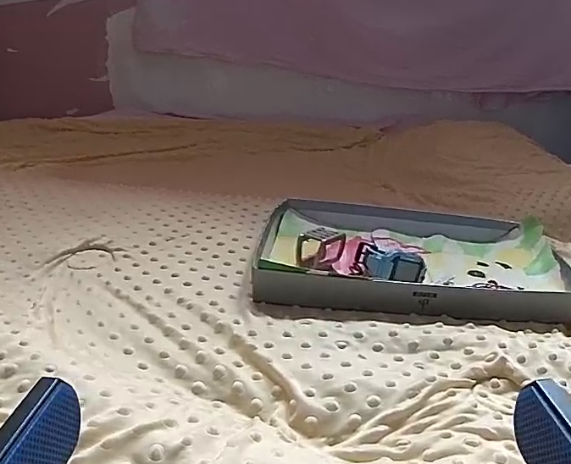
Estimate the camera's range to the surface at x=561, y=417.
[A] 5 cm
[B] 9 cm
B

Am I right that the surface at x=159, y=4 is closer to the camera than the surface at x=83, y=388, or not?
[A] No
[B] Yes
A

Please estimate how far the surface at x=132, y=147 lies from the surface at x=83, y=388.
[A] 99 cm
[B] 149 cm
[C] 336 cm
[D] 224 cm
A

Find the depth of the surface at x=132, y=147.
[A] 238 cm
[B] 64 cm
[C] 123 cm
C

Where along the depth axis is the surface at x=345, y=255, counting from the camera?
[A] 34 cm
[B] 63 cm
B

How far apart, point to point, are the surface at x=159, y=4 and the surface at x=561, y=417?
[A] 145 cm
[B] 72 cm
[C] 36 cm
A

